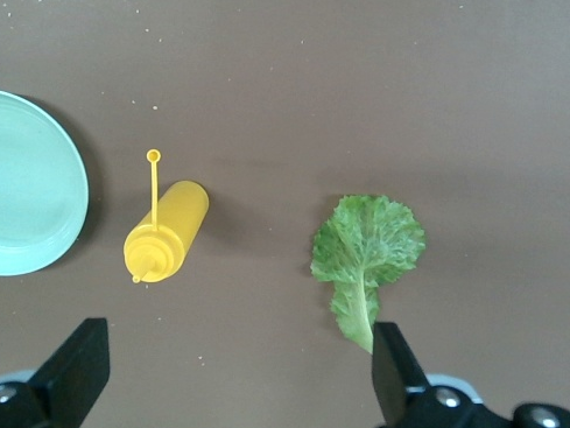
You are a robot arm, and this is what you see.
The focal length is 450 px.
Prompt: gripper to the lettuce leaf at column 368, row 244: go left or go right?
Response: right

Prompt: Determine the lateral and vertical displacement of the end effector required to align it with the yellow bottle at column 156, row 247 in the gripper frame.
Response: 7.6 cm left, then 2.1 cm down

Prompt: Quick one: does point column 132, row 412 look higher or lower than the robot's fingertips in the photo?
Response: lower

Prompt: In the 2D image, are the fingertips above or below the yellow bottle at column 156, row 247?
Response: below

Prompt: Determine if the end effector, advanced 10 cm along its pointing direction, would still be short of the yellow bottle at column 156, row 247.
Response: yes

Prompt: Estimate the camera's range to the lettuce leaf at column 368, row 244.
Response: around 47.7 cm

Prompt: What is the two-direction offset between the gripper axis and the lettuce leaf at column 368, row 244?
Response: 11.3 cm right, then 5.7 cm down

